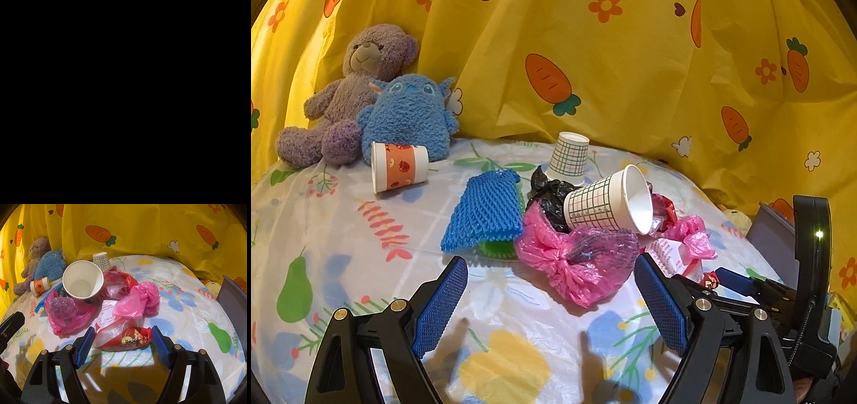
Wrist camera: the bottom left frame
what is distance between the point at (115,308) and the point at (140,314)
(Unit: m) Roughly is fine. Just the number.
0.04
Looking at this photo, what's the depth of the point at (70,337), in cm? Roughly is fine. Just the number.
15
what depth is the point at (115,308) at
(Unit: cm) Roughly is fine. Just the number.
13
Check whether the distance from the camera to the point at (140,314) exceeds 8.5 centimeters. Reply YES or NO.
YES.
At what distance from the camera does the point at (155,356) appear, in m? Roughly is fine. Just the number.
0.12
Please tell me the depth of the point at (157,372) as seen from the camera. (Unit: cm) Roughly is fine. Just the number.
10
